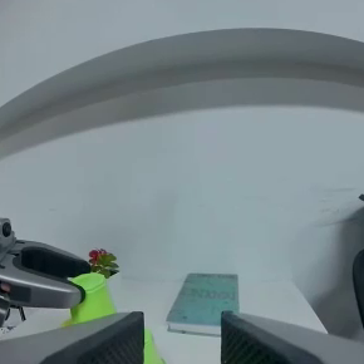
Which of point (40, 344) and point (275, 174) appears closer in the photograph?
point (40, 344)

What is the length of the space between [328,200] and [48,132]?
1.066 m

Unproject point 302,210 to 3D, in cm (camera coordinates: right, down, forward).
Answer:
(37.6, 7.6, 53.7)

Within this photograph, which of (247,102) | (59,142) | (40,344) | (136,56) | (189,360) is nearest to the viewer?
(40,344)

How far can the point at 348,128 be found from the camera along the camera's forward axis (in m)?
0.510

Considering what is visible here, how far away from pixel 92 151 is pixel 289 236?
73.7 centimetres

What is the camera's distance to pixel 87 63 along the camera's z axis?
50.5 cm

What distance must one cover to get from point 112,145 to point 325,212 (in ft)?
2.442

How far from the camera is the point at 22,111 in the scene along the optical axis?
0.672 m

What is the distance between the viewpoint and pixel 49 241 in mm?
714

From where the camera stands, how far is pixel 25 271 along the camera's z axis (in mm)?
150

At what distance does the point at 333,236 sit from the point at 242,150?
0.414m

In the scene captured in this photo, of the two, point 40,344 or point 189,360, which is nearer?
point 40,344

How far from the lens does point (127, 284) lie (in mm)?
599

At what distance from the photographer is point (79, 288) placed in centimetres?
16.7

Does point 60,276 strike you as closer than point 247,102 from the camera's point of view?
Yes

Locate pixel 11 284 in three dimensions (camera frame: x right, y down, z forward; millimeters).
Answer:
(-168, 91, 130)

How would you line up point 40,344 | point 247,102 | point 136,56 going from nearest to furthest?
point 40,344, point 136,56, point 247,102

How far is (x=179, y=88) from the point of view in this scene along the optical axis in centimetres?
61.0

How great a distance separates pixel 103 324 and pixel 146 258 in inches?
23.28

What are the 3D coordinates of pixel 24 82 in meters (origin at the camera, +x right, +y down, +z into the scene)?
(-0.545, -0.379, 0.546)

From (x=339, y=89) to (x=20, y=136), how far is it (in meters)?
1.279

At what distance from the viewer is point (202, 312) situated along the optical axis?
37.8 centimetres
